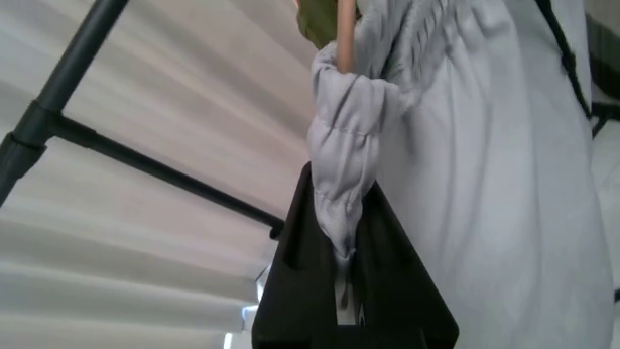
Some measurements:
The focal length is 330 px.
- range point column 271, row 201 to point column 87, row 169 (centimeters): 72.7
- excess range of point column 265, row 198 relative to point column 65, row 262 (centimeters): 39.3
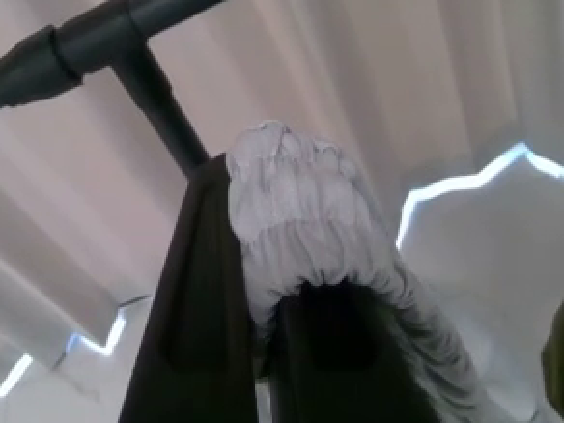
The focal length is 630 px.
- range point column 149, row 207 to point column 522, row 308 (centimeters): 81.6
